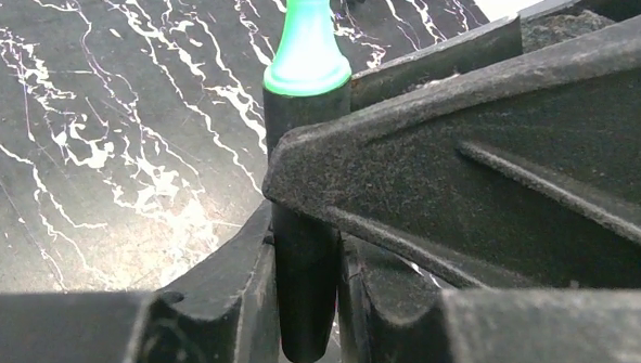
camera to the spot at pixel <332, 54> distance pls
(in centimeters) Around 8.7 cm.
Judging from the image, how far is the spot at pixel <334, 118> from the spot at pixel <122, 35> in centimeters? Just about 37.2 cm.
When you look at this photo, can you tell me which of the two, the spot at pixel <109, 297> or the spot at pixel <571, 222>, is positioned farther away from the camera that took it? The spot at pixel <571, 222> lies farther out.
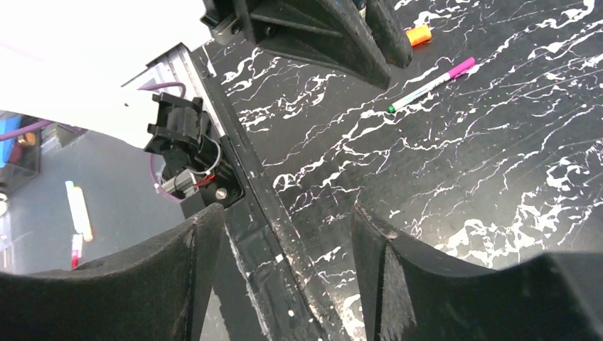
camera to the spot at pixel <516, 151> distance pls
(in centimeters) Around 39.8 cm.
Judging from the image, how far is the spot at pixel <224, 134> from the spot at pixel <60, 249> in centimeters? Just about 38.2 cm.
When you look at this photo, can you tell me which of the two, the spot at pixel <68, 74> or the spot at pixel <382, 73>, is positioned farther away from the camera that took it? The spot at pixel <68, 74> lies farther out.
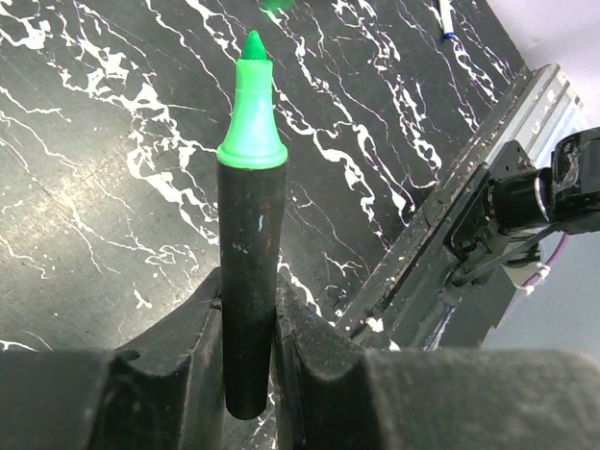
camera to the spot at pixel <154, 237> distance pls
(in centimeters) Around 28.9 cm.
Judging from the image, how far is the spot at pixel <439, 68> from the spot at pixel <154, 237> in centimeters? Just about 39.6 cm.
When you look at this photo, can you tell me which of the two, the spot at pixel <558, 261> or the spot at pixel <342, 354>, is positioned farther away from the camera that took it? The spot at pixel <558, 261> lies farther out.
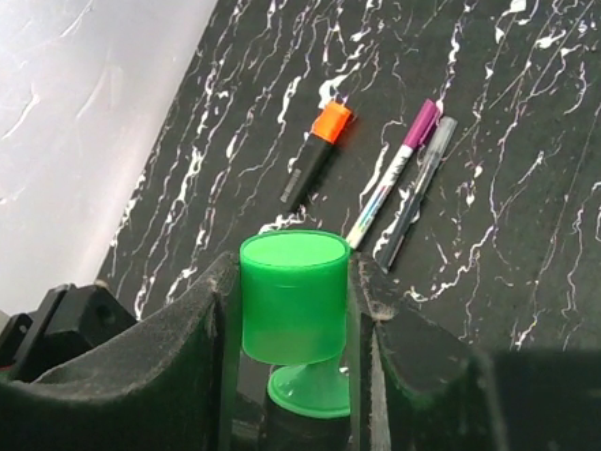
camera to the spot at pixel <544, 153> distance pls
(in centimeters) Around 40.0 cm.
Judging from the image, how far is the spot at pixel <544, 153> from the spot at pixel <147, 7> in centimeters? Just about 52.9 cm.
When you look at this photo, can you tell me which of the two, the spot at pixel <194, 265> or the spot at pixel <526, 188>, is positioned farther away from the camera that took it? The spot at pixel <194, 265> lies farther out.
